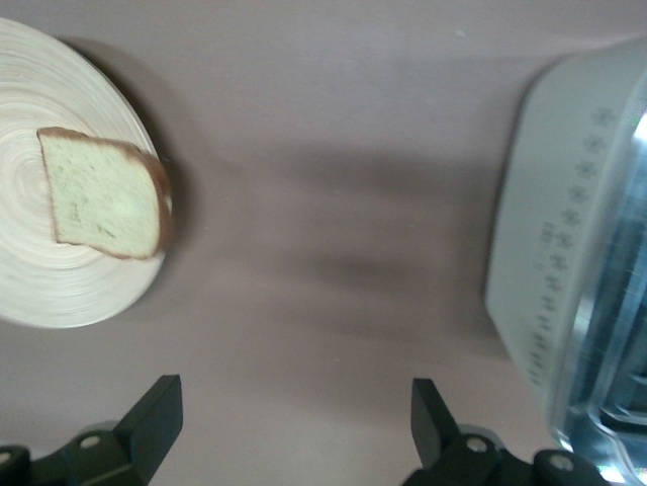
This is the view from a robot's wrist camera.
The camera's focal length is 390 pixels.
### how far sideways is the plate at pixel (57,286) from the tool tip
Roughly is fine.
Left by 28 cm

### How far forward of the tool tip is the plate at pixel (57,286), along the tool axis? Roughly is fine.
27 cm

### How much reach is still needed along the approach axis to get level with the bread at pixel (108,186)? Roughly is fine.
20 cm

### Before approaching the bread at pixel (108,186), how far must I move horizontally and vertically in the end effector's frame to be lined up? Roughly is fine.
Left by 19 cm and up by 9 cm

